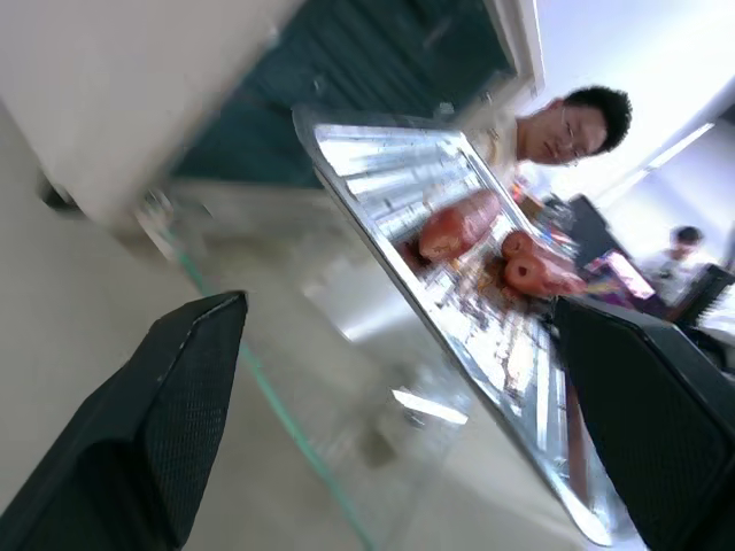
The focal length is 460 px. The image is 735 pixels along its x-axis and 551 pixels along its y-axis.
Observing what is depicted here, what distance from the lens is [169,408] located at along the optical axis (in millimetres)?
64

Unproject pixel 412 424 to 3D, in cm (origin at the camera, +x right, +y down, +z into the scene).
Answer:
(2.6, 8.4, 25.8)

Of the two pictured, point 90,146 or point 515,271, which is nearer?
point 90,146

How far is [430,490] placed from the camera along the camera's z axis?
23.5 centimetres

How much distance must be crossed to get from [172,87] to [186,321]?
0.108m

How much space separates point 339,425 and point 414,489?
0.054 metres

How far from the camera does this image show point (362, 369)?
25.3 centimetres

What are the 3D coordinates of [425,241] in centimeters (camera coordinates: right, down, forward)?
(2.6, -1.6, 19.8)

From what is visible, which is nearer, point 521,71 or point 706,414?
point 706,414

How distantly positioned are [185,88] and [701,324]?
27.2 centimetres

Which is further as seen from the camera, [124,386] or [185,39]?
[185,39]

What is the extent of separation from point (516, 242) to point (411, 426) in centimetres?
12.1

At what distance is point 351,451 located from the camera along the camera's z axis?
0.210 meters

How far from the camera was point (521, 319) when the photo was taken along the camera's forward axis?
0.239 meters

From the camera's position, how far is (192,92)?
0.147m

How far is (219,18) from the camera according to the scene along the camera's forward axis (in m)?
0.135

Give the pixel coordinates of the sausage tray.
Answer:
[459, 346]

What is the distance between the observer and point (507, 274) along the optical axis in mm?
254
